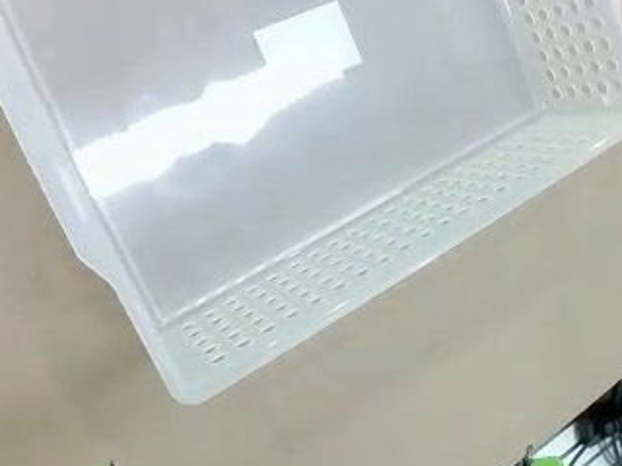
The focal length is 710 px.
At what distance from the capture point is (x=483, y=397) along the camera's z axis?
41.2cm

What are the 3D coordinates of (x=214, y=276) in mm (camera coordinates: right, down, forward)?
(-47, 21, 340)

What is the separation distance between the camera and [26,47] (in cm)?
29.3

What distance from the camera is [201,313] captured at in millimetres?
334

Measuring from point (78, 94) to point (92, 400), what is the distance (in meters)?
0.144

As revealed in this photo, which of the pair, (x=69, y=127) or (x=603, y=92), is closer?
(x=69, y=127)

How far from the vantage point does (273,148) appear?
0.345 m

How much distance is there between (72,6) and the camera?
30.0 cm

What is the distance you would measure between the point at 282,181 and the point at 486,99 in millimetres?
134

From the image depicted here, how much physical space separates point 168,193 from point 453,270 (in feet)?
0.550

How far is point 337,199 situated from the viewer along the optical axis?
362mm

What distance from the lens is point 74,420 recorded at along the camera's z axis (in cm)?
31.6

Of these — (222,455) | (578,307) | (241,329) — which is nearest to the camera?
(241,329)

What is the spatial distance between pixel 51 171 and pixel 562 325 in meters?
0.332

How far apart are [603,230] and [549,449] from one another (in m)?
0.279

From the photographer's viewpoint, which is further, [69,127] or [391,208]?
[391,208]

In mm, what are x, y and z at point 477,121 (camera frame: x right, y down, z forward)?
(95, -64, 393)

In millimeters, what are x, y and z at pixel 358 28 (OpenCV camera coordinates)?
(25, -107, 358)

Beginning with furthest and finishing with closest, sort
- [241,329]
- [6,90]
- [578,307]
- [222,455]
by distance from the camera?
[578,307]
[222,455]
[241,329]
[6,90]

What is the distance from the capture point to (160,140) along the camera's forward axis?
1.058ft

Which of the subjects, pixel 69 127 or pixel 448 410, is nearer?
pixel 69 127

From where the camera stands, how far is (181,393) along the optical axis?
0.844 feet

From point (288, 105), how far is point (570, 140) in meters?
0.152
